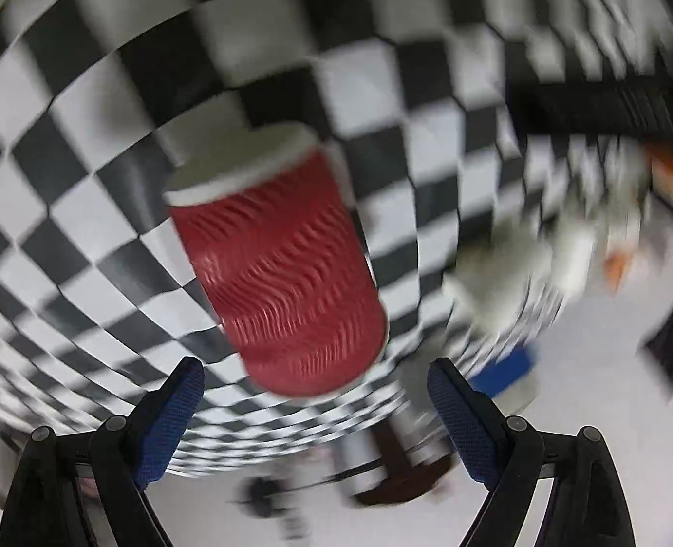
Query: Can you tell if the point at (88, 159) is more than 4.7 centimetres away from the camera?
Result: Yes
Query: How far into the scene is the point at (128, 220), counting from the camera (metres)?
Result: 0.126 metres from the camera.
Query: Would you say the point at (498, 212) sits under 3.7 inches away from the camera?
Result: No
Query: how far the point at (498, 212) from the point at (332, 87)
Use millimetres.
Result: Best guess: 172 millimetres.
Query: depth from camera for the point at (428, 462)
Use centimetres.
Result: Approximately 88.3 centimetres.
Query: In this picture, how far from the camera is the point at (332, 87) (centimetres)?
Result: Roughly 12.0 centimetres from the viewpoint.
